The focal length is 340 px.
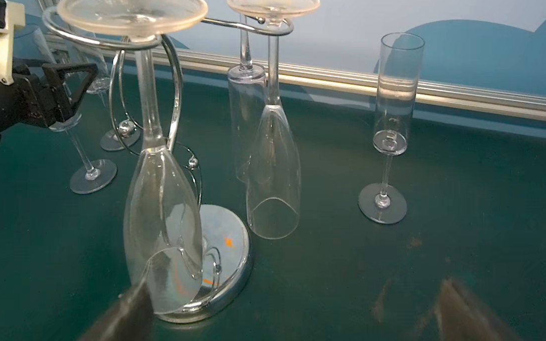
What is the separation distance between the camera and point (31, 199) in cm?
56.3

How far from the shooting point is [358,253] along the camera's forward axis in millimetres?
458

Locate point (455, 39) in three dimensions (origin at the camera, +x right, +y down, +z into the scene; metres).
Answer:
(0.316, -0.212, 0.540)

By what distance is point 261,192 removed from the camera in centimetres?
32.2

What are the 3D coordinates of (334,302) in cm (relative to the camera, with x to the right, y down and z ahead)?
(7.2, 13.7, 41.6)

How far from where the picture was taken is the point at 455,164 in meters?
0.553

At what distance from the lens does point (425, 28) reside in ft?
1.789

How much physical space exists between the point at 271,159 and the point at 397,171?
1.058 ft

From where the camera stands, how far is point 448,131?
2.011 ft

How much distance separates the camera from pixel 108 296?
44.3 centimetres

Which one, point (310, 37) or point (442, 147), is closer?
point (442, 147)

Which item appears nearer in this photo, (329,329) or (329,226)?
(329,329)

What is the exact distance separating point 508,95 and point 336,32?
0.315 meters

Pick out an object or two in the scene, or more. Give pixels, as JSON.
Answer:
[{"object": "wine glass", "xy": [92, 175]}]

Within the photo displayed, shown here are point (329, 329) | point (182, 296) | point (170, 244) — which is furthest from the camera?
point (329, 329)

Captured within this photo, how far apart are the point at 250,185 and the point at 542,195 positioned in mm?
457

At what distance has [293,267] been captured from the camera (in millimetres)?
450

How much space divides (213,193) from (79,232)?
191mm
